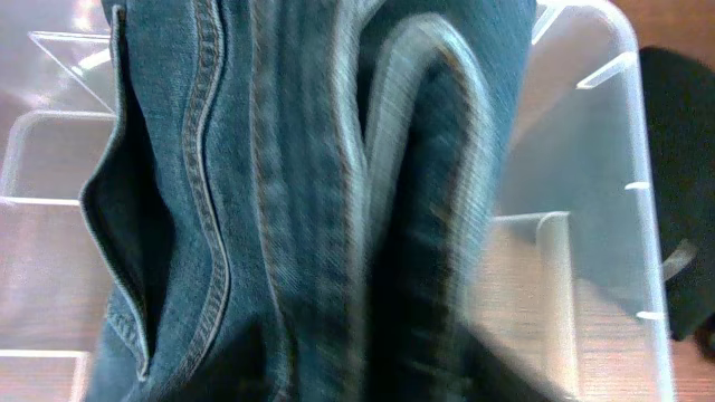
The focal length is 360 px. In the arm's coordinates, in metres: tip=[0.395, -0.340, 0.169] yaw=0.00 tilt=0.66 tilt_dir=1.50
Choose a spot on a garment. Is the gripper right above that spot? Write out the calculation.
Garment: pixel (286, 223)
Spot straight below the gripper: (354, 330)
Error right in the image ≈ -0.016 m
Error up in the image ≈ 0.025 m
Image right, in the arm's axes = (cos(yaw), sin(yaw)) = (cos(0.00), sin(0.00)) = (1.000, 0.000)
Image up, in the arm's axes = (-sin(yaw), cos(yaw)) = (0.000, 1.000)
Move = error right × image right + error up × image up = -0.016 × (1.000, 0.000) + 0.025 × (0.000, 1.000) = (-0.016, 0.025) m
New position = tip + move = (0.395, -0.340) + (-0.016, 0.025) = (0.379, -0.315) m
Length of the move = √((-0.016)² + 0.025²) = 0.030 m
Lined up (within 0.02 m)? 0.030 ≥ 0.02, so no
